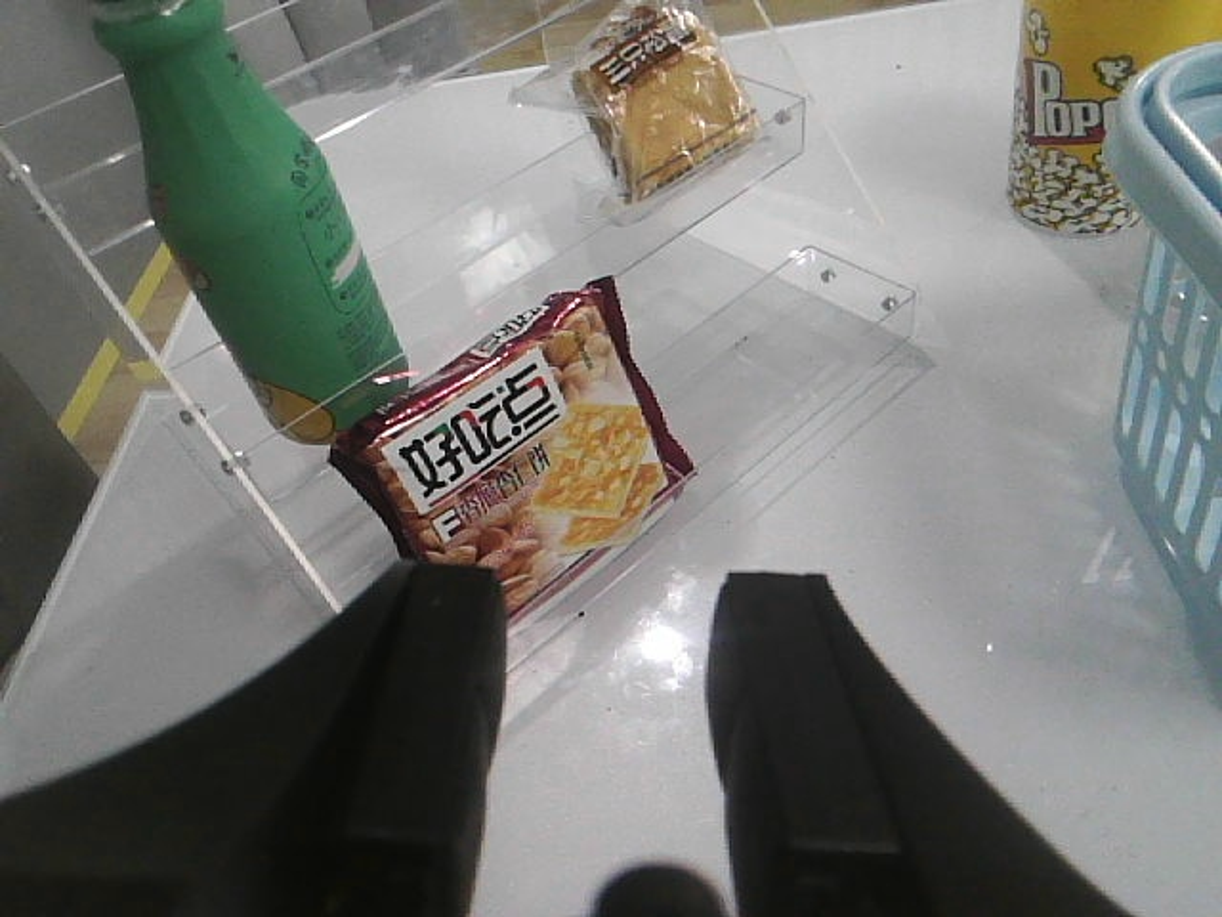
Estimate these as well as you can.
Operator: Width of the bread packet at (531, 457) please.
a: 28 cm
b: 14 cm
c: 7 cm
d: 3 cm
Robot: b
